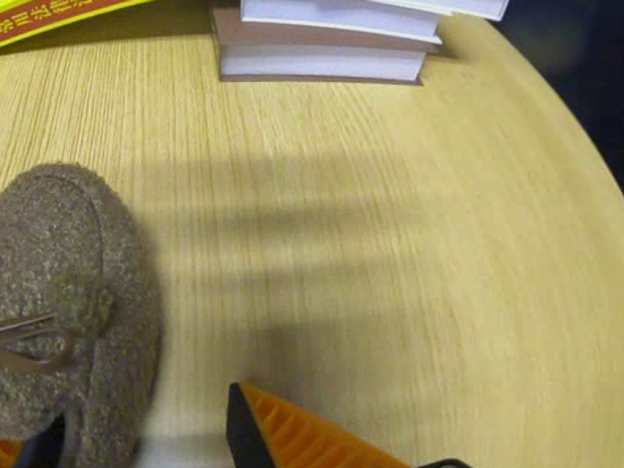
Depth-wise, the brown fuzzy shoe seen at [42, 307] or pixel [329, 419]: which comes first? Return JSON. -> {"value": "brown fuzzy shoe seen at [42, 307]"}
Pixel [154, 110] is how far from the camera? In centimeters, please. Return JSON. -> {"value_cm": 25.6}
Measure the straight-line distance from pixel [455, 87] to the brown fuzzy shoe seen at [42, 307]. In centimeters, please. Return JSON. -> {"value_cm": 33.9}
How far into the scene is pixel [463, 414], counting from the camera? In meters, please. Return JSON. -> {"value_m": 0.192}
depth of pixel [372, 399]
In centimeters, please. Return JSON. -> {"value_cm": 18.9}
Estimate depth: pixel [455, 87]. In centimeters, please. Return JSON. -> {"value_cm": 32.9}
